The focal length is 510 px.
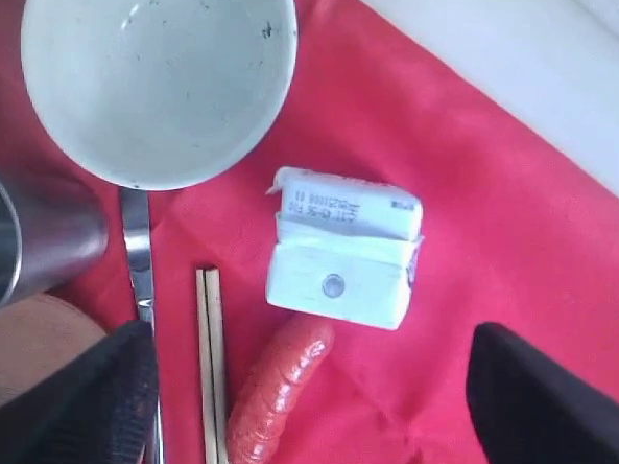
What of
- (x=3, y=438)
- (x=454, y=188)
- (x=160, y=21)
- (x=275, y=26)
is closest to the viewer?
(x=3, y=438)

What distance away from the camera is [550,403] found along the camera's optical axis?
8.6 centimetres

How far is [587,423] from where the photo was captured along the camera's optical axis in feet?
0.254

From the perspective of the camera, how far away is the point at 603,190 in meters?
0.233

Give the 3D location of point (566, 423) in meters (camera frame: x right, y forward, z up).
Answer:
(0.040, 0.081, -0.030)

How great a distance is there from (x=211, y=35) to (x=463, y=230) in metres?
0.163

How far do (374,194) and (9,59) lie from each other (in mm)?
246

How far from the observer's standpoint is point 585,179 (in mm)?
235

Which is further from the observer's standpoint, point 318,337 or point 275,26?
point 318,337

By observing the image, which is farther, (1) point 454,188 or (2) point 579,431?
(1) point 454,188

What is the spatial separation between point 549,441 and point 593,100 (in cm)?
20.3

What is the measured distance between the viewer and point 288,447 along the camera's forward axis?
0.278 meters

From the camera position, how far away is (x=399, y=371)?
26.3cm

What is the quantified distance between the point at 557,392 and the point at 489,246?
169mm

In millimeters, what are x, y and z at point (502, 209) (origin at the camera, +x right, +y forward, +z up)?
(92, 245, 11)

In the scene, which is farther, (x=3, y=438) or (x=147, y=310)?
(x=147, y=310)

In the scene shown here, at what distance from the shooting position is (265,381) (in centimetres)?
25.4

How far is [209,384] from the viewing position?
0.284m

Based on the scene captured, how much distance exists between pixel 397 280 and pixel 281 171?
0.054 m

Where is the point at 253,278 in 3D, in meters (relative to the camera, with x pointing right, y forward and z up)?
(-0.030, 0.277, -0.025)

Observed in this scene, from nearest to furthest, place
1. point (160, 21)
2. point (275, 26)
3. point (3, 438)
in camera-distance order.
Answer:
1. point (3, 438)
2. point (275, 26)
3. point (160, 21)

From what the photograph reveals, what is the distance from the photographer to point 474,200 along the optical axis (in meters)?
0.248

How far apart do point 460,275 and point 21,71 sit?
265 mm
